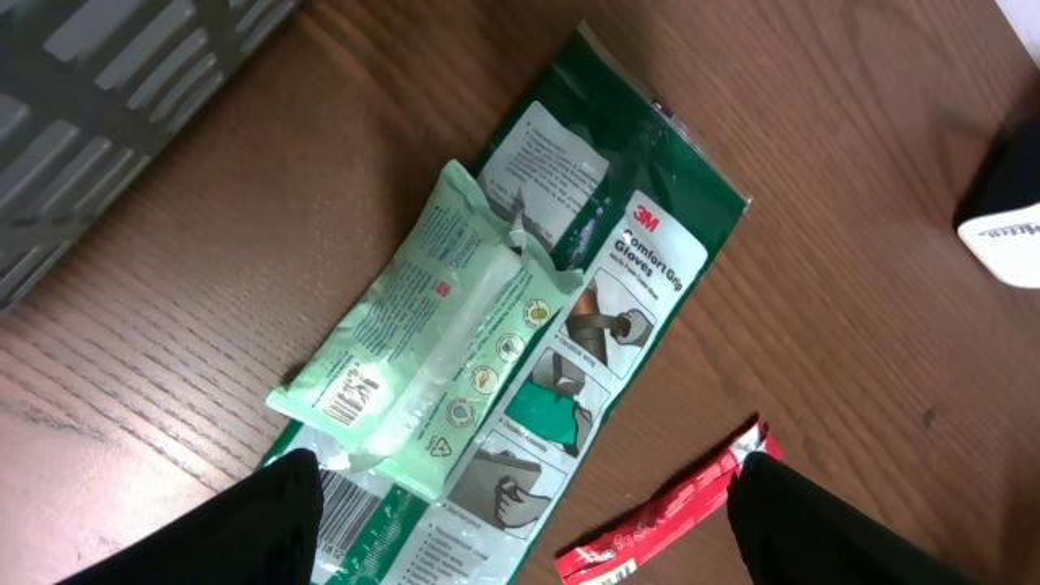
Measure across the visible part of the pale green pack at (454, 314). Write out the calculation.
Actual size ≈ 13.3 cm
Endpoints: (338, 466), (522, 227)
Apparent size = √((522 − 338)² + (466 − 227)²) = 302 px
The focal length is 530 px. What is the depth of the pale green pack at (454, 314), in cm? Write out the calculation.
Distance from the camera = focal length × actual size / apparent size = 530 × 13.3 / 302 = 23.3 cm
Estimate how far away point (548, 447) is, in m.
0.260
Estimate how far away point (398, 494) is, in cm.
24.0
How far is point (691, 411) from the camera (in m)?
0.309
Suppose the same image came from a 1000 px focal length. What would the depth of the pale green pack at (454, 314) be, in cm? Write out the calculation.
Distance from the camera = focal length × actual size / apparent size = 1000 × 13.3 / 302 = 44.0 cm
